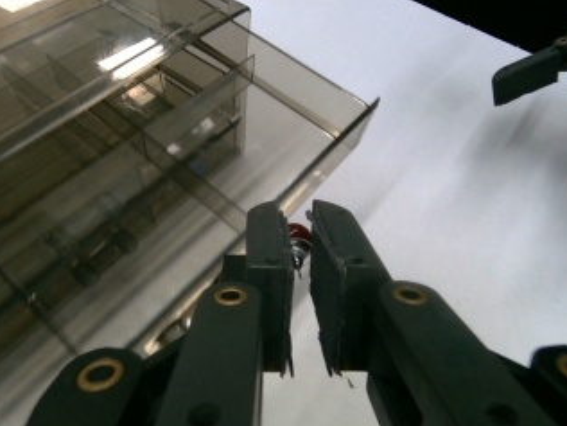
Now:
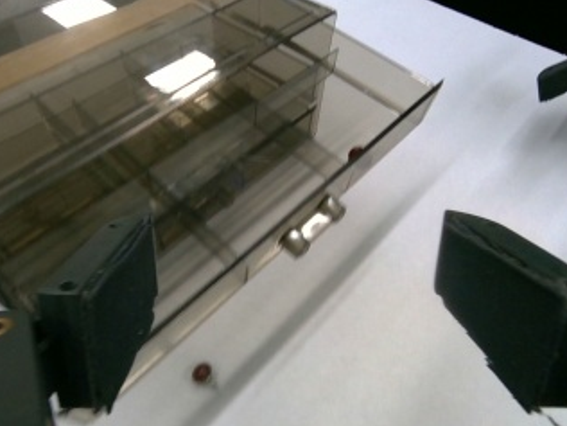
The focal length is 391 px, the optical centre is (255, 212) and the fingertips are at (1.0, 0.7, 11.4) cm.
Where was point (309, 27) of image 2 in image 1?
[219, 26]
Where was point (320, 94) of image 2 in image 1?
[242, 105]
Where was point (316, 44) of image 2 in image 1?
[230, 46]
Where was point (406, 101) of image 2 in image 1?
[340, 121]
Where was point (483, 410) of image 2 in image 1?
out of view
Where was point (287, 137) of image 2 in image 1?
[207, 157]
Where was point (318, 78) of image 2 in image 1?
[237, 87]
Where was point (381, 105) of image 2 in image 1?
[312, 123]
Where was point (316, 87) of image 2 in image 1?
[236, 97]
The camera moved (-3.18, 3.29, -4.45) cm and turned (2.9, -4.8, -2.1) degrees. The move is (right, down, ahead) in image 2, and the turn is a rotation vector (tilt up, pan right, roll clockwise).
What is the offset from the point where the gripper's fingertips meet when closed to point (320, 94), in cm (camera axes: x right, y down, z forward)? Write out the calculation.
Match in image 1: (242, 105)
Lens distortion: small
Corrected for the turn = (242, 105) rotated by (-2.9, 4.8, 2.1) degrees = (278, 126)
Shift in x = 278 - 320 = -42 px
Pixels from centre = 278 - 255 = 23 px
Depth = (focal length * move right - pixels from centre * move ahead) / shift = (391 * (-3.18) - 23 * (-4.45)) / (-42) = (-1243.38 - (-102.35)) / (-42) = -1141.03 / (-42) = 27.2 cm
Right of the camera = (x - centre x) * depth / focal length = (320 - 255) * 27.2 / 391 = 4.5 cm
Down from the camera = (y - centre y) * depth / focal length = (94 - 212) * 27.2 / 391 = -8.2 cm
From the fingertips = (right, down, depth) - fingertips = (4.5, -8.2, 27.2) - (1.0, 0.7, 11.4) = (3.5, -8.9, 15.8) cm
Would closing now pinch that exact spot? no
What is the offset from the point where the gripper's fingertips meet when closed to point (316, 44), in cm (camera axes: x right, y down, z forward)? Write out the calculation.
Match in image 1: (230, 46)
Lens distortion: small
Corrected for the turn = (230, 46) rotated by (-2.9, 4.8, 2.1) degrees = (269, 69)
Shift in x = 269 - 316 = -47 px
Pixels from centre = 269 - 255 = 14 px
Depth = (focal length * move right - pixels from centre * move ahead) / shift = (391 * (-3.18) - 14 * (-4.45)) / (-47) = (-1243.38 - (-62.3)) / (-47) = -1181.08 / (-47) = 25.1 cm
Right of the camera = (x - centre x) * depth / focal length = (316 - 255) * 25.1 / 391 = 3.9 cm
Down from the camera = (y - centre y) * depth / focal length = (44 - 212) * 25.1 / 391 = -10.8 cm
From the fingertips = (right, down, depth) - fingertips = (3.9, -10.8, 25.1) - (1.0, 0.7, 11.4) = (2.9, -11.5, 13.7) cm
Would closing now pinch that exact spot? no
